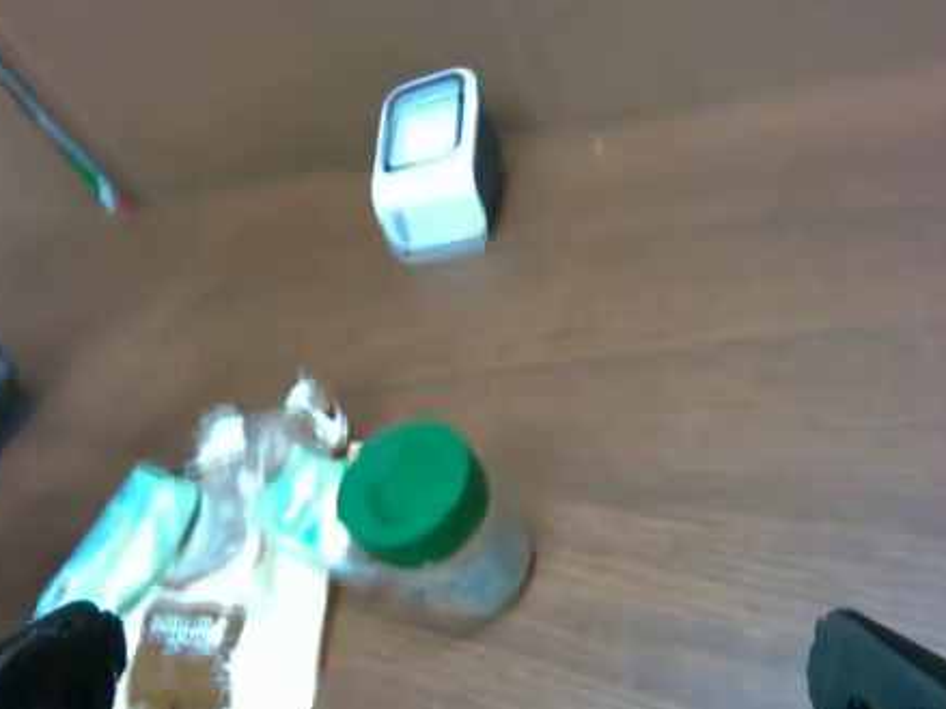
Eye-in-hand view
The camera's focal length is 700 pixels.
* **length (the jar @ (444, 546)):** 0.103 m
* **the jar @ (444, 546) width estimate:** 0.064 m
